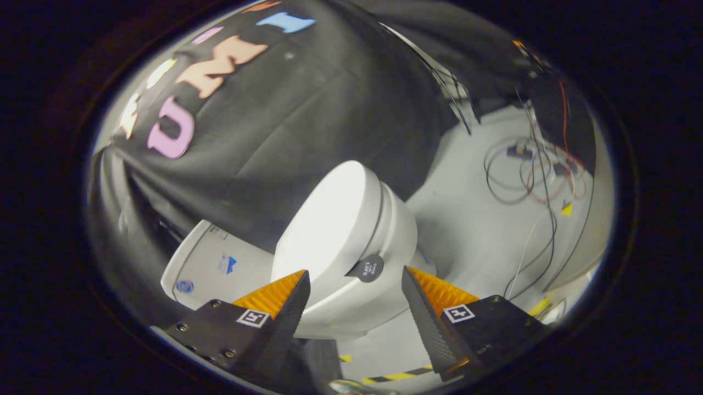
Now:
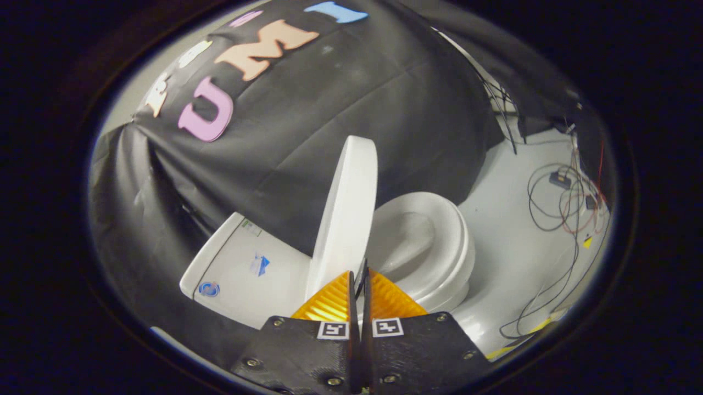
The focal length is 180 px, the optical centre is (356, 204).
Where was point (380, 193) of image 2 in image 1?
hidden
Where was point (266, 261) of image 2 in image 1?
[233, 260]
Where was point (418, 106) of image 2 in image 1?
[359, 102]
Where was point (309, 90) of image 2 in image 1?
[258, 101]
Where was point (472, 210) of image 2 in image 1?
[430, 193]
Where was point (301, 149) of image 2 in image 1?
[256, 156]
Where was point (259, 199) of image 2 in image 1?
[225, 207]
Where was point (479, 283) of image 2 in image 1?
[449, 264]
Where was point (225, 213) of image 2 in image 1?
[195, 222]
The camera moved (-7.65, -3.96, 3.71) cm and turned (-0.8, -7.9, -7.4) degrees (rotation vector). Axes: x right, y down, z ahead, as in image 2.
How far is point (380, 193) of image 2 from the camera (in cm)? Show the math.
In image 1: hidden, so can't triangulate
Depth by eye ≈ 74.6 cm
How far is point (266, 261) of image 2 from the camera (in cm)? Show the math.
In image 1: (233, 260)
Lens distortion: too large to triangulate
Depth by eye ≈ 42.7 cm
